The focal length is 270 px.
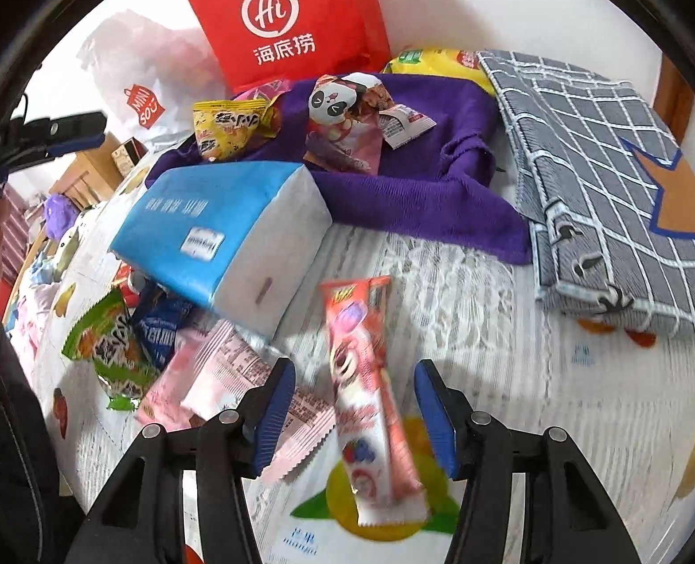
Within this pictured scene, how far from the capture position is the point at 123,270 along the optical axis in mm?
190

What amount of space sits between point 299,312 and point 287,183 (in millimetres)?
71

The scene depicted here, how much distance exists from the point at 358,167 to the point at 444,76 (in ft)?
0.57

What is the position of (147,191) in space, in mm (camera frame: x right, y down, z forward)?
(-160, -74, 167)

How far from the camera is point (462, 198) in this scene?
0.428ft

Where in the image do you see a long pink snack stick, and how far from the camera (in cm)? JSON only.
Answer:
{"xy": [372, 392], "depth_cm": 10.0}

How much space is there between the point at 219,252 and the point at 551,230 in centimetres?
15.6

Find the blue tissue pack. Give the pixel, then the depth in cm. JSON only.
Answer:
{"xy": [216, 233], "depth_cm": 11.5}

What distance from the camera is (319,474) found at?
105 mm

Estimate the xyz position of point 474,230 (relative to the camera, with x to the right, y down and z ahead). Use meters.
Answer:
(0.072, -0.030, 0.142)

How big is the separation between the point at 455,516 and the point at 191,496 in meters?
0.14

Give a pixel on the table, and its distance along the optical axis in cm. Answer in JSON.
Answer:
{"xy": [549, 392], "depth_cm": 9.9}

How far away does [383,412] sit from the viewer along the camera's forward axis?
96 mm

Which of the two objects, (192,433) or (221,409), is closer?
(192,433)

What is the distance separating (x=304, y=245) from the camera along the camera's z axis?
15.4 centimetres

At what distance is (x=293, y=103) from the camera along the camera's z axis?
302mm

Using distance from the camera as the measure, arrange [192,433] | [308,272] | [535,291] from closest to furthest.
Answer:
[192,433]
[535,291]
[308,272]

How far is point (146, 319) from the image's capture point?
0.515 feet

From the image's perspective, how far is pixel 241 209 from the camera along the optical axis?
0.12 meters

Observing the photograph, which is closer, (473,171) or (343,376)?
(343,376)
